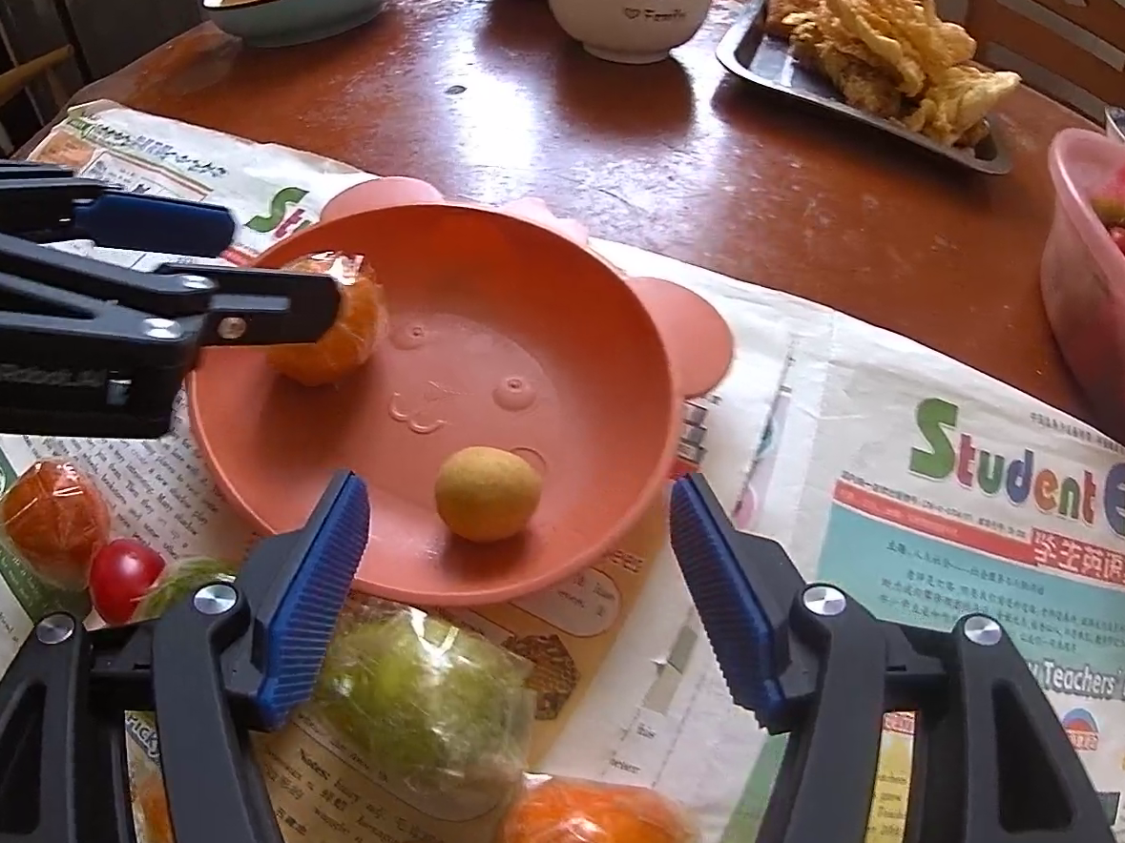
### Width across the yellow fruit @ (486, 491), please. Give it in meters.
0.027 m

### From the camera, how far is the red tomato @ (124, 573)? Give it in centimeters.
12.8 cm

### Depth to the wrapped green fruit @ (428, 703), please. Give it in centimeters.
9.8 cm

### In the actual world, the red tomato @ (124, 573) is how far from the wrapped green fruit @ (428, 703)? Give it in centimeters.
9.9 cm

